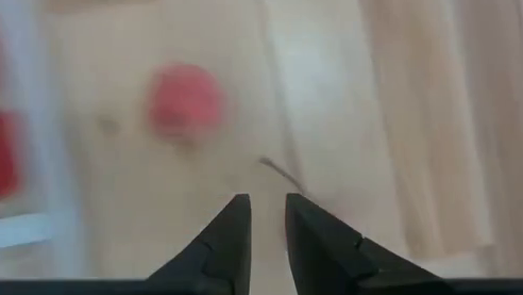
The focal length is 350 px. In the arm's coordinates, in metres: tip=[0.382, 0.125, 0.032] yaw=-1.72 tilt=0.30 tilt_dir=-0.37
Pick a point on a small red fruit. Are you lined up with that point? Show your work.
Small red fruit: pixel (184, 103)
Where the gripper would land: (252, 183)
Error right in the image ≈ -0.028 m
Error up in the image ≈ 0.033 m
Image right, in the arm's axes = (cos(yaw), sin(yaw)) = (cos(-1.72), sin(-1.72)) = (-0.149, -0.989)
Image up, in the arm's axes = (-sin(yaw), cos(yaw)) = (0.989, -0.149)
Move = error right × image right + error up × image up = -0.028 × (-0.149, -0.989) + 0.033 × (0.989, -0.149) = (0.037, 0.023) m
Target = tip + move = (0.382, 0.125) + (0.037, 0.023) = (0.419, 0.148) m
Length of the move = √(0.037² + 0.023²) = 0.044 m
Lined up (within 0.02 m)? 0.044 ≥ 0.02, so no
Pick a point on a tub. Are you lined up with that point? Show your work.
Tub: pixel (33, 225)
Where the gripper would land: (252, 183)
Error right in the image ≈ -0.093 m
Error up in the image ≈ -0.016 m
Image right, in the arm's axes = (cos(yaw), sin(yaw)) = (cos(-1.72), sin(-1.72)) = (-0.149, -0.989)
Image up, in the arm's axes = (-sin(yaw), cos(yaw)) = (0.989, -0.149)
Move = error right × image right + error up × image up = -0.093 × (-0.149, -0.989) + (-0.016) × (0.989, -0.149) = (-0.002, 0.094) m
Target = tip + move = (0.382, 0.125) + (-0.002, 0.094) = (0.380, 0.219) m
Length of the move = √((-0.002)² + 0.094²) = 0.094 m
Lined up (within 0.02 m)? 0.094 ≥ 0.02, so no
